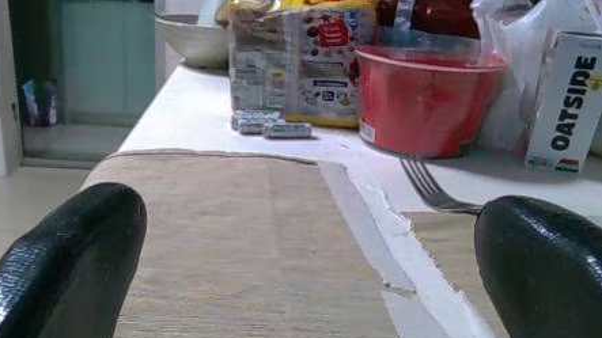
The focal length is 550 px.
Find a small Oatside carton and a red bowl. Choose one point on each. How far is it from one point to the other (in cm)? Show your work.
Small Oatside carton: at (585, 63), depth ~ 43.3 cm
Red bowl: at (424, 98), depth ~ 46.3 cm
Offset across the image ~ 12.1 cm
Depth offset = 46.3 - 43.3 = 3.0 cm
Distance = sqrt(offset across the image**2 + depth offset**2) = sqrt(12.1**2 + 3.0**2) = 12.5 cm
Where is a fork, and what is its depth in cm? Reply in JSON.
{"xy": [434, 196], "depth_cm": 40.4}
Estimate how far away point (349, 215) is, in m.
0.364
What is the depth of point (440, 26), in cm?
55.8
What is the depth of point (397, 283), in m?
0.288
